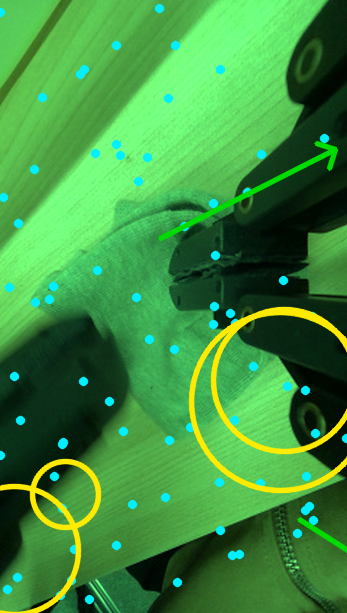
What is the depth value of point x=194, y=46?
11.3 cm
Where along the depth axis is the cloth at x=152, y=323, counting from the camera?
12.4 cm
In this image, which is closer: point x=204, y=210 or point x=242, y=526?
point x=204, y=210
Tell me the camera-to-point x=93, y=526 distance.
17.6 cm
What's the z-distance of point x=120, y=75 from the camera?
12.2 cm
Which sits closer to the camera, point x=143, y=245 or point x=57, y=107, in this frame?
point x=143, y=245
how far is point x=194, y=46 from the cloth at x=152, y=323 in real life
10.3 cm
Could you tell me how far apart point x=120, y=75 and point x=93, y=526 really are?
22.3 cm
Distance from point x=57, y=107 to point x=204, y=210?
8.3 cm
